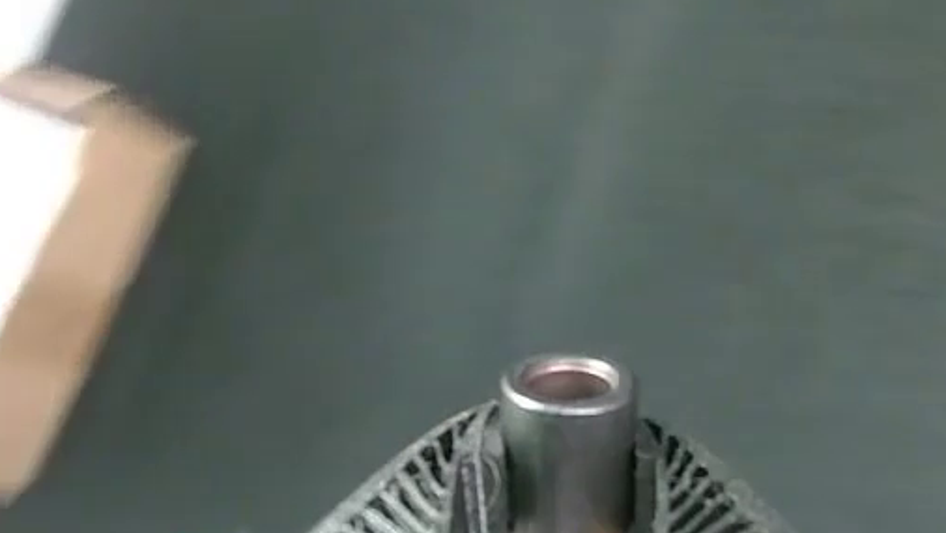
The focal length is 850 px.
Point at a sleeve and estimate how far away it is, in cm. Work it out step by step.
Position in the image: (567, 511)
Opposite edges: (509, 490), (634, 490)
Size in pixels = 634 - 509 = 125 px
Real size ≈ 1.8 cm
Depth = focal length * real size / size in pixels = 850 * 1.8 / 125 = 12.2 cm
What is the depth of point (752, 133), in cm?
33.3
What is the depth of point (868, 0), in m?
0.33
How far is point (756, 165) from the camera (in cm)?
33.0
